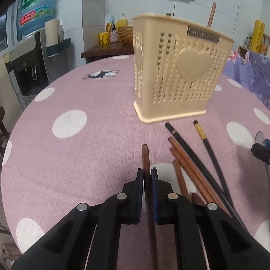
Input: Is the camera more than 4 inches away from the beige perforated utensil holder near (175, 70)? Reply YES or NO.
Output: YES
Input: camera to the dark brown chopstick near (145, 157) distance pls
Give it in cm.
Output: Somewhere near 13.5 centimetres.
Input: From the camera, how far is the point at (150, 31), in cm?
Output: Close to 9.7 centimetres.
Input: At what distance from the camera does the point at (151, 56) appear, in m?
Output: Its depth is about 0.120 metres.
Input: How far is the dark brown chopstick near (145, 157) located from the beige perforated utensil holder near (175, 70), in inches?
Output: Straight line: 4.4 inches.
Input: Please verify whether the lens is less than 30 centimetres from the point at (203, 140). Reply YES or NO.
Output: YES
